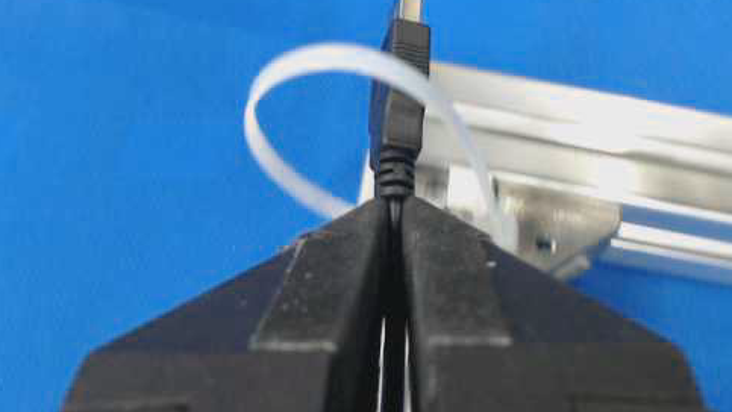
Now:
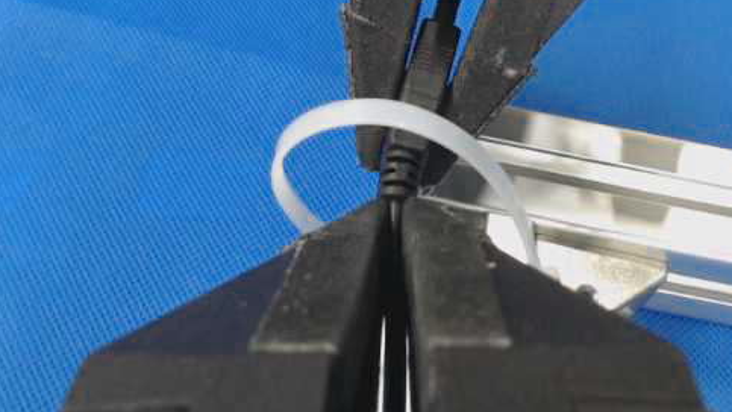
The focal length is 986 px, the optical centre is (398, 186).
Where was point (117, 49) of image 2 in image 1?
[99, 21]
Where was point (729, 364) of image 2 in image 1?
[680, 311]
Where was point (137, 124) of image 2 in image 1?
[119, 92]
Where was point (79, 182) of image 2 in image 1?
[64, 146]
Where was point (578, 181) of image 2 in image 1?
[534, 138]
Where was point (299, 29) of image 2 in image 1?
[274, 1]
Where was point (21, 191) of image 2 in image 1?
[9, 154]
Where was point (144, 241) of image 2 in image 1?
[126, 200]
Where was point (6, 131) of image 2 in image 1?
out of view
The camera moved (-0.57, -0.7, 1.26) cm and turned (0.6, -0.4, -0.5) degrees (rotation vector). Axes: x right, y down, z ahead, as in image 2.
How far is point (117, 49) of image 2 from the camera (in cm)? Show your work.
Match in image 1: (99, 21)
Lens distortion: small
Without the rotation = (99, 21) rotated by (-0.6, 0.4, 0.5) degrees = (108, 29)
Disparity in y = 29 − 49 = -20 px
Pixels from centre = 29 − 186 = -157 px
Depth = (focal length × move down − pixels from centre × move ahead) ÷ disparity = (986 × (-0.7) − (-157) × 1.26) ÷ (-20) = (-690.2 − (-197.82)) ÷ (-20) = -492.38 ÷ (-20) = 24.6 cm
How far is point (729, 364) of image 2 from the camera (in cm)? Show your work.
Match in image 1: (680, 311)
Lens distortion: small
Without the rotation = (680, 311) rotated by (-0.6, 0.4, 0.5) degrees = (687, 324)
Disparity in x = 687 − 729 = -42 px
Pixels from centre = 687 − 398 = 289 px
Depth = (focal length × move right − pixels from centre × move ahead) ÷ disparity = (986 × (-0.57) − 289 × 1.26) ÷ (-42) = (-562.02 − 364.14) ÷ (-42) = -926.16 ÷ (-42) = 22.1 cm
